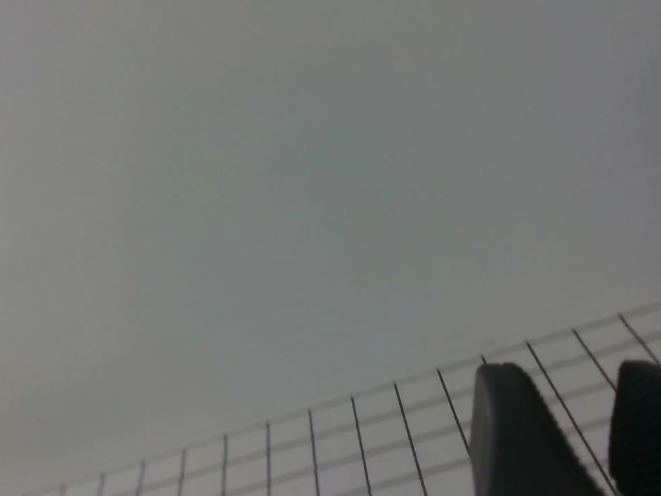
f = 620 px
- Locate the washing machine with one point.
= not in the image
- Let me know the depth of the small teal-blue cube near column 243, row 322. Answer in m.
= not in this picture
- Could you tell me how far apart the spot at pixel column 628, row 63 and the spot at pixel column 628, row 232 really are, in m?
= 0.164
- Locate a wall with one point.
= column 210, row 173
